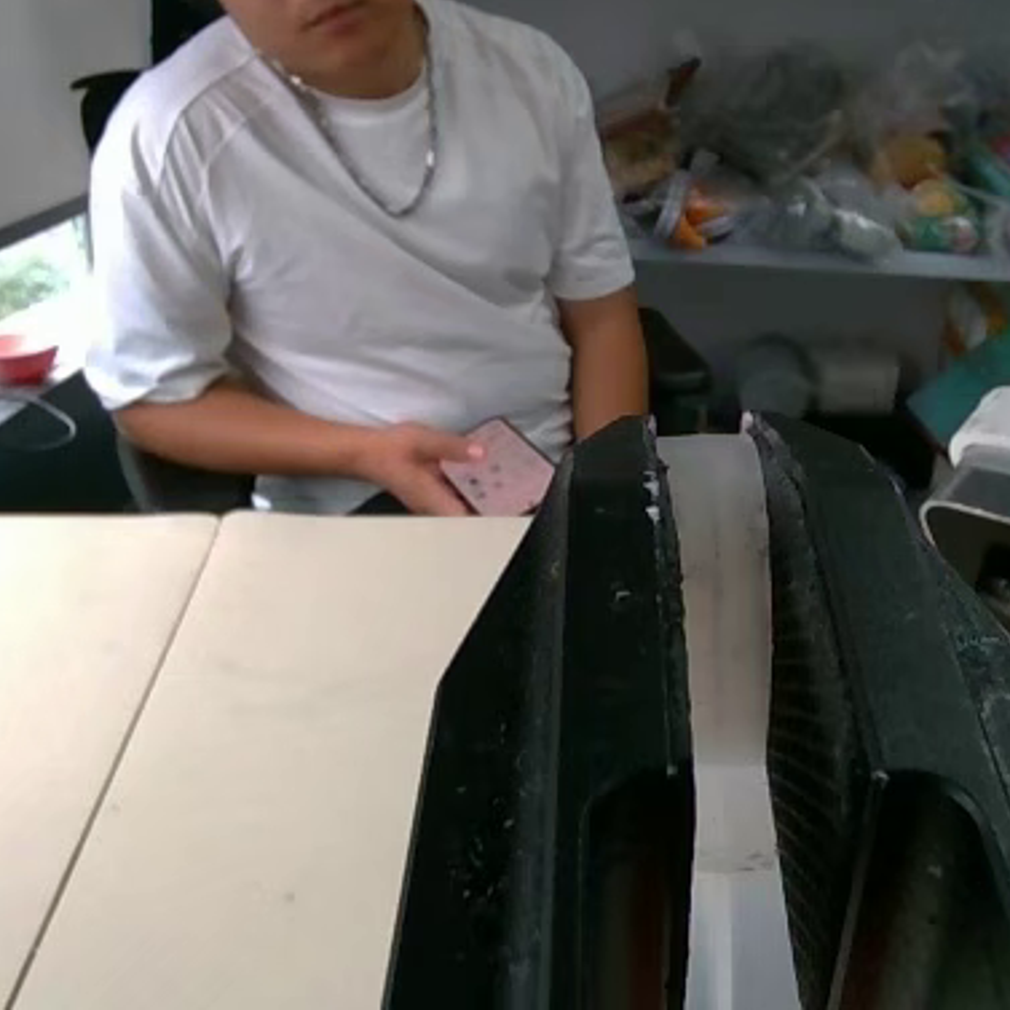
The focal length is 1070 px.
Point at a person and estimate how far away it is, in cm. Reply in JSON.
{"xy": [368, 237], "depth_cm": 88.6}
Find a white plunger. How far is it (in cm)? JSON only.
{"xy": [716, 609], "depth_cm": 8.6}
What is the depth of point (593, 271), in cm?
102.7
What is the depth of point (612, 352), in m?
1.07
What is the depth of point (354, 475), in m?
0.90
